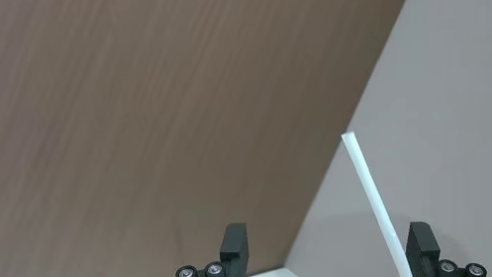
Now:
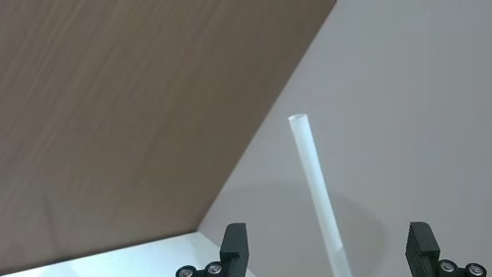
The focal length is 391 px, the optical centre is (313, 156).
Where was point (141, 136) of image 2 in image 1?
[225, 182]
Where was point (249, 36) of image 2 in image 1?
[309, 84]
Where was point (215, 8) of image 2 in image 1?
[275, 66]
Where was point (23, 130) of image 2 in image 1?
[135, 187]
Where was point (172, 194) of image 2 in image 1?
[258, 232]
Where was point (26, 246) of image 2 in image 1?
out of view
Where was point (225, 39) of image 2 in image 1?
[287, 90]
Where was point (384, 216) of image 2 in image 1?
[462, 238]
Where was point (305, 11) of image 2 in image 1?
[359, 53]
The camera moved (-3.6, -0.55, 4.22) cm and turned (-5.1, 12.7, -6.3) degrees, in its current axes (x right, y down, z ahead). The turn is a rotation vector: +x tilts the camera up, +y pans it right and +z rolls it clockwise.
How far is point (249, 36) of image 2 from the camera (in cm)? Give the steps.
Same point in image 1: (309, 84)
Lens distortion: small
With the camera's turn undone = (309, 84) rotated by (5.1, -12.7, 6.3) degrees = (230, 40)
Shift in x = 230 - 249 = -19 px
Pixels from centre = 230 - 313 = -83 px
Depth = (focal length × move right - pixels from centre × move ahead) / shift = (391 × (-3.6) - (-83) × 4.22) / (-19) = (-1407.6 - (-350.26)) / (-19) = -1057.34 / (-19) = 55.6 cm
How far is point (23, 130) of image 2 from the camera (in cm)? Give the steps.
Same point in image 1: (135, 187)
Lens distortion: too large to triangulate
Depth by eye ≈ 34.4 cm
